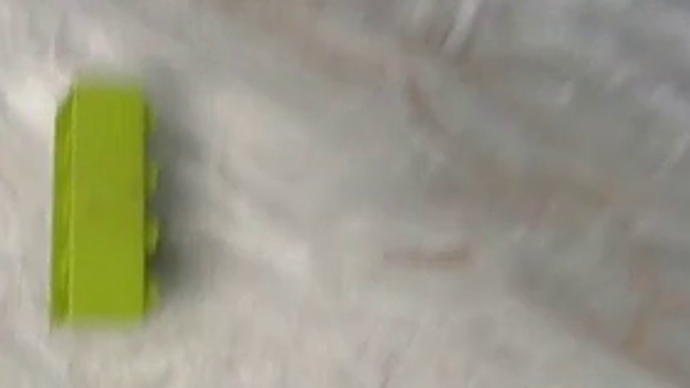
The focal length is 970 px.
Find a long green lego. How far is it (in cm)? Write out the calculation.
Location: (102, 206)
Endpoints: (105, 80), (105, 324)
Size in pixels = 324 - 80 = 244 px
Actual size ≈ 6.4 cm
Distance = focal length × actual size / size in pixels = 970 × 6.4 / 244 = 25.4 cm
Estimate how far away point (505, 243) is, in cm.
25.1
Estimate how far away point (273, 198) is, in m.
0.270
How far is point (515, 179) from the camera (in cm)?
25.5
